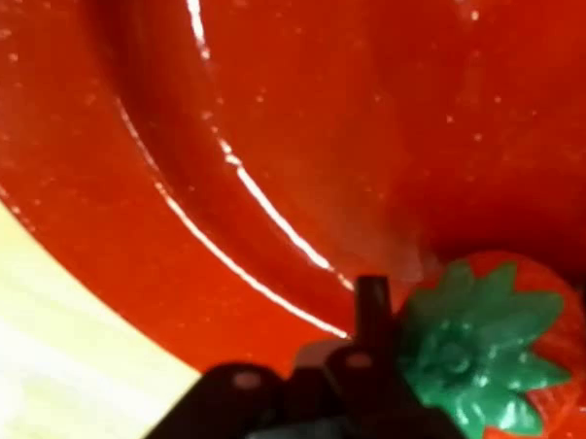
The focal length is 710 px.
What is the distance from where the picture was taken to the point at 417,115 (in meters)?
0.141

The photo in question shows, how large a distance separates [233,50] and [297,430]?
72mm

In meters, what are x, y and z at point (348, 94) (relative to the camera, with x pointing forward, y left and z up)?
(0.142, -0.011, 0.025)

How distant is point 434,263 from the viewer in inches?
6.32

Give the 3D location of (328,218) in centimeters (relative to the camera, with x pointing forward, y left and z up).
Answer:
(16.1, -0.8, 0.0)

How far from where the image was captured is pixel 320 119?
0.482 feet

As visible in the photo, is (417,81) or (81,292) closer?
(417,81)

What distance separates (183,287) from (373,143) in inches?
2.33

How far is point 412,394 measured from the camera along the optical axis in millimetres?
111

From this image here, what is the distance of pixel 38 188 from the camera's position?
15.9 cm

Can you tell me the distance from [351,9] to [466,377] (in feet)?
0.243

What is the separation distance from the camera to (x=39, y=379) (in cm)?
28.2

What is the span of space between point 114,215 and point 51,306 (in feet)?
0.304

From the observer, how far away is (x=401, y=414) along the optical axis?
3.89 inches

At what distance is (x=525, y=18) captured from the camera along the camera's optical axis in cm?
12.2

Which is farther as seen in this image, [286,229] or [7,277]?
[7,277]

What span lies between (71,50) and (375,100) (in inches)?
2.28

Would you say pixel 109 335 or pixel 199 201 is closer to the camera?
pixel 199 201

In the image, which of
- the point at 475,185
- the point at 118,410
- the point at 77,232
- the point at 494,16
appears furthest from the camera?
the point at 118,410

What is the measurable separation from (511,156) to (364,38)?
37mm

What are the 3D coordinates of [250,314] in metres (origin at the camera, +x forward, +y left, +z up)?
(0.175, 0.010, -0.023)

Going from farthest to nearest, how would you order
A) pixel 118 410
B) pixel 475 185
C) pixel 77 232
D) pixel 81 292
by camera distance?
pixel 118 410 → pixel 81 292 → pixel 77 232 → pixel 475 185

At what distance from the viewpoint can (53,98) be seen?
14.5 centimetres
